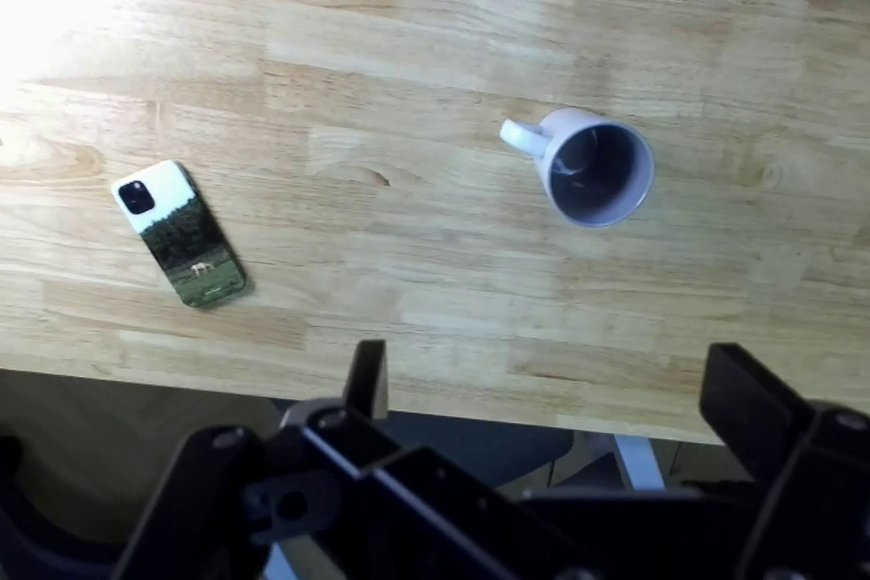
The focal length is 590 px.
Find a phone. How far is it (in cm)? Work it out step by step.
Location: (181, 234)
Edges: (142, 170), (223, 301)
Apparent span = sqrt((223 - 142)^2 + (301 - 170)^2) = 154 px
Actual span: about 15.3 cm
Depth = focal length * actual span / apparent span = 590 * 15.3 / 154 = 58.6 cm
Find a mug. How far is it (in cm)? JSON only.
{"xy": [555, 129], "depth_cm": 49.6}
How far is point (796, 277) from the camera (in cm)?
65.0
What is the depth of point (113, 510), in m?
1.68
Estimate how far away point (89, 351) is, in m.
0.67
